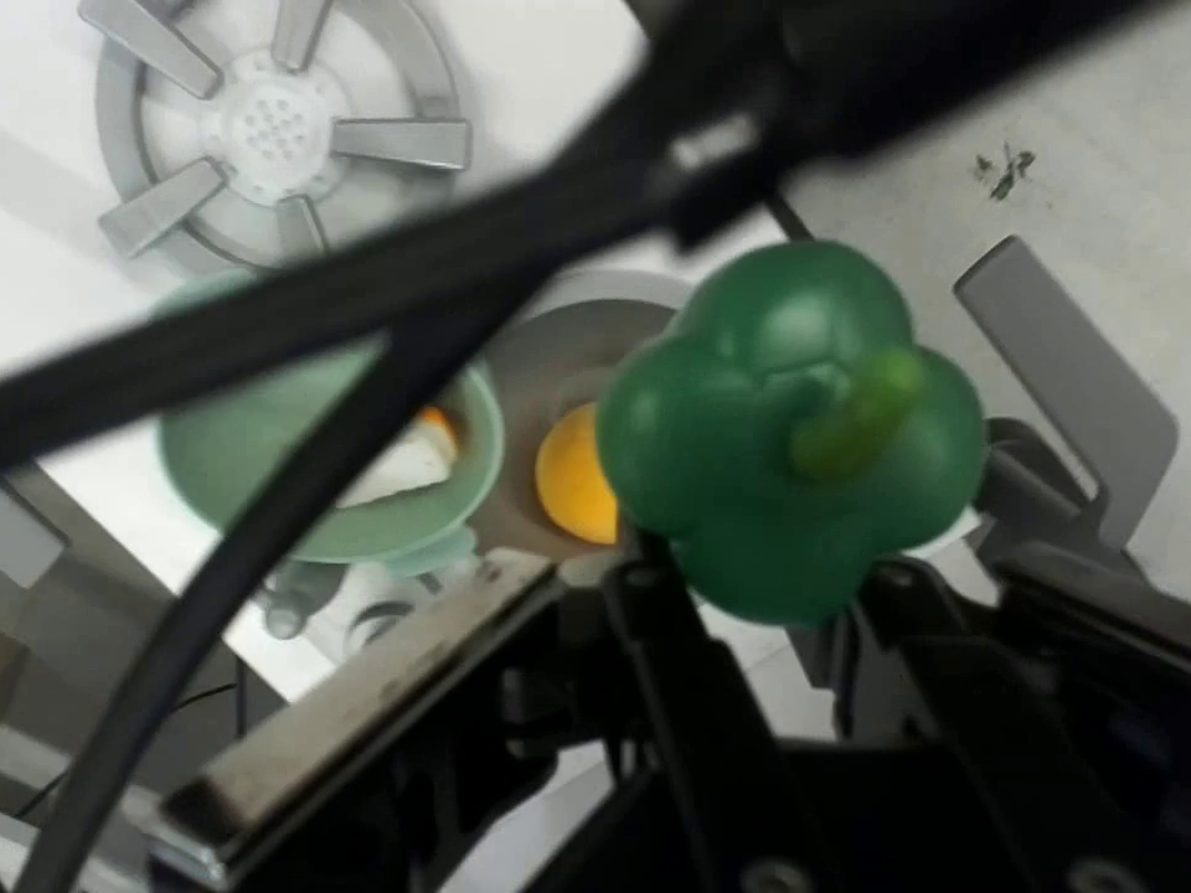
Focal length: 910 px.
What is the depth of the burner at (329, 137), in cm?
33.6
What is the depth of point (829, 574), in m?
0.13
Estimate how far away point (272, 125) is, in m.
0.33
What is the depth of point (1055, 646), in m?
0.12
